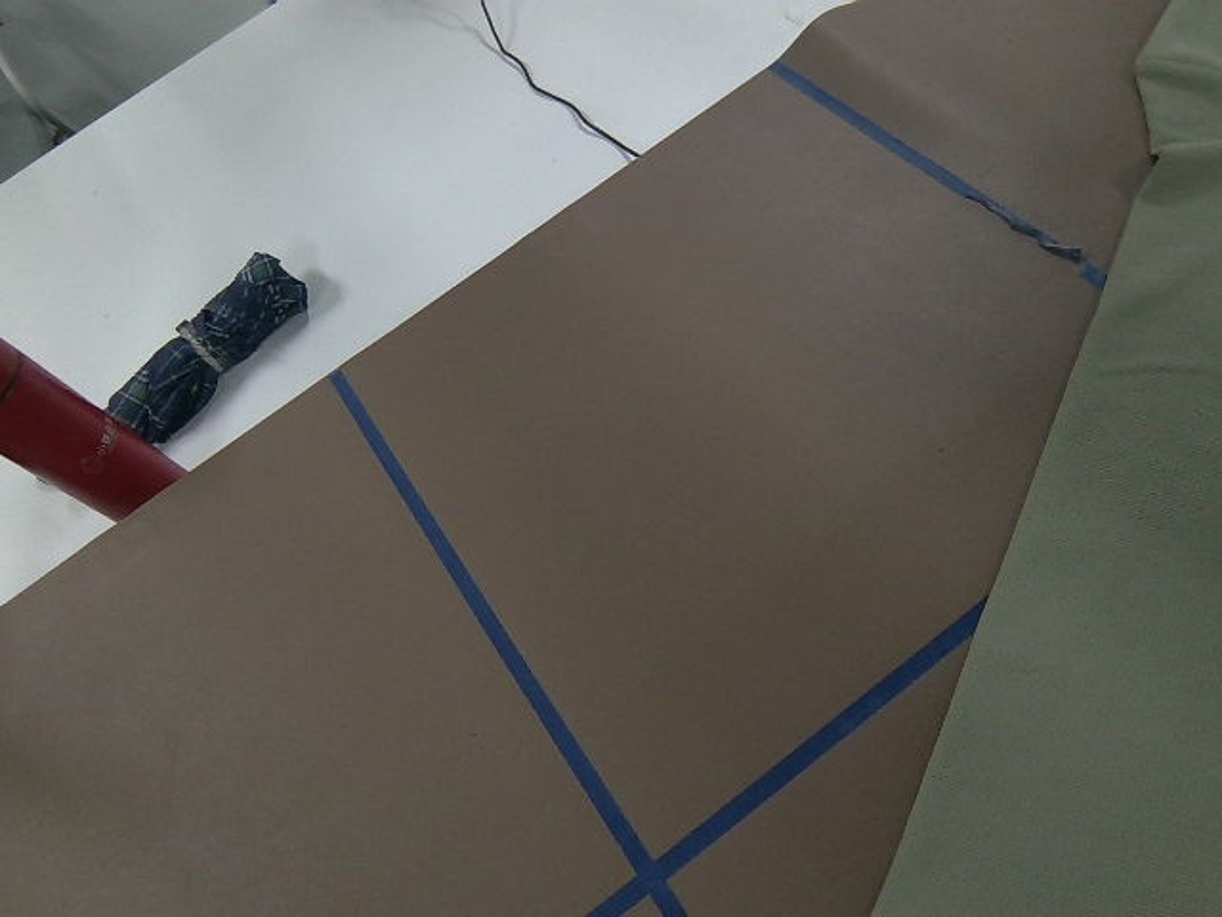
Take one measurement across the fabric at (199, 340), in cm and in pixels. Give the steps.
True size ≈ 5.2 cm
Edges: (182, 323), (226, 368)
Size in pixels = √((226 − 182)² + (368 − 323)²) = 63 px
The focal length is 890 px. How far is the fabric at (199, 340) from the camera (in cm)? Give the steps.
Depth = focal length × true size / size in pixels = 890 × 5.2 / 63 = 73.5 cm
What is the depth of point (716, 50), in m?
0.848
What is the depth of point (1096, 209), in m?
0.537
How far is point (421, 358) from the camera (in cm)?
61.6
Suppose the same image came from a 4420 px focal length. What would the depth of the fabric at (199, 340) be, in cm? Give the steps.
Depth = focal length × true size / size in pixels = 4420 × 5.2 / 63 = 364.8 cm
